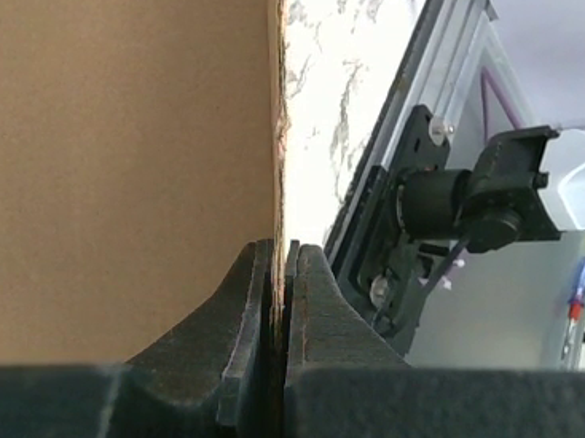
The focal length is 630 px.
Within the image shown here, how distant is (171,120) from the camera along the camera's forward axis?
0.158 metres

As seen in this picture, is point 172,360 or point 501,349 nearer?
point 172,360

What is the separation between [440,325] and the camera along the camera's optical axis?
0.625 meters

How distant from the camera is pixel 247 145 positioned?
156 millimetres

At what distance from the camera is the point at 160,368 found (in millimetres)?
78

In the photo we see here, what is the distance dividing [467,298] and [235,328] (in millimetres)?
616

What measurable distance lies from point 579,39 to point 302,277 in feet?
2.346

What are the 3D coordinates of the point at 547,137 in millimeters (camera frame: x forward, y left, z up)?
(461, -192, 61)

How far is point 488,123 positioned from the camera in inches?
28.28

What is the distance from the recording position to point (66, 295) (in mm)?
165

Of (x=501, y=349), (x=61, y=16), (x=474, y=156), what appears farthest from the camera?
(x=501, y=349)

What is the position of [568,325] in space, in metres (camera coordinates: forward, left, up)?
(0.910, -0.405, -0.156)

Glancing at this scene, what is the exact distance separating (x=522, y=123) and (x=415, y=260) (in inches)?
13.08

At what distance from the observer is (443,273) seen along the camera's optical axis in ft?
1.998

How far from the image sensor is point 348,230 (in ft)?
1.686

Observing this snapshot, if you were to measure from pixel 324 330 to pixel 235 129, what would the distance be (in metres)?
0.077

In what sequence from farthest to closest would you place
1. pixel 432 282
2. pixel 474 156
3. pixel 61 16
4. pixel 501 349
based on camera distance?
pixel 501 349 > pixel 474 156 > pixel 432 282 > pixel 61 16

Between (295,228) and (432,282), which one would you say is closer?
(295,228)

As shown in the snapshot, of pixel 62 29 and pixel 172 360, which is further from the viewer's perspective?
pixel 62 29

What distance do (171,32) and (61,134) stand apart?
0.128ft

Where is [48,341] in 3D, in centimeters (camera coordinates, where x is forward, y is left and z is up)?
(16.6, 6.3, -3.2)

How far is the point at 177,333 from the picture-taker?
9.2 cm

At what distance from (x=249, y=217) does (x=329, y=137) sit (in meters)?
0.349
